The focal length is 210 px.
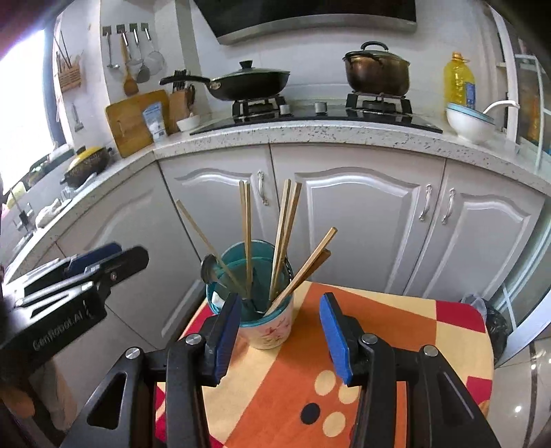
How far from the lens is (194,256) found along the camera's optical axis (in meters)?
0.940

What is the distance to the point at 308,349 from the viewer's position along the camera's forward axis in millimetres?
312

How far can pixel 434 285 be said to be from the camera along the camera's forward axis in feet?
1.947

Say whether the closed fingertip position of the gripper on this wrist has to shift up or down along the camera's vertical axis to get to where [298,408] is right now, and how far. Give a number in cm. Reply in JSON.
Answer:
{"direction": "down", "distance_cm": 20.0}

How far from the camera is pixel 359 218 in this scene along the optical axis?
1.799ft

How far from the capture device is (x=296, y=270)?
78.7 centimetres

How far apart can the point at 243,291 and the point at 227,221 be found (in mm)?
465

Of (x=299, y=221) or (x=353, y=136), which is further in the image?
(x=299, y=221)

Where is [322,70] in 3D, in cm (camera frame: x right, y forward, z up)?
(20.5, 71.2, 79.1)

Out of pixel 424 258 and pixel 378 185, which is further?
pixel 424 258

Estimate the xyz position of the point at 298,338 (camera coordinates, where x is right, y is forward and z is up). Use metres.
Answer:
(0.035, 0.331, -0.157)

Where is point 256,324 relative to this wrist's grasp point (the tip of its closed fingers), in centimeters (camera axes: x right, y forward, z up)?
(-2.6, 11.1, -5.8)

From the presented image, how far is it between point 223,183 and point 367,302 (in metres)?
0.522

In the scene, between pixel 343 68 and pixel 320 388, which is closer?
pixel 320 388

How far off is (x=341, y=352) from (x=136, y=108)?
1.137 m

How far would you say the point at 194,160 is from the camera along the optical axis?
0.596m

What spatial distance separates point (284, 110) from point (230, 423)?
70.5cm

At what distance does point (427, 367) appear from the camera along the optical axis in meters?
0.054

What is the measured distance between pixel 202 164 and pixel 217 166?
0.193 feet

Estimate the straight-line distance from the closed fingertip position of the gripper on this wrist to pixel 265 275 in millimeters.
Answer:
197

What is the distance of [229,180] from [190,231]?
0.364 m

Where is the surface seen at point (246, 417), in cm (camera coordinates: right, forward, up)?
(-4.6, 23.3, -25.5)

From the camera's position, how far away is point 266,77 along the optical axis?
53.9 cm

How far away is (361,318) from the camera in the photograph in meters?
0.336

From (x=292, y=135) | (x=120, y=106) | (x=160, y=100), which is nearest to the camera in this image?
(x=292, y=135)

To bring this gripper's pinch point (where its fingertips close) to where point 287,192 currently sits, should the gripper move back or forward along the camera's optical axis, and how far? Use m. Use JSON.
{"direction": "forward", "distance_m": 0.124}

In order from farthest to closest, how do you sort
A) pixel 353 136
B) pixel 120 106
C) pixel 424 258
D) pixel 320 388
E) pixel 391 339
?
1. pixel 120 106
2. pixel 424 258
3. pixel 353 136
4. pixel 391 339
5. pixel 320 388
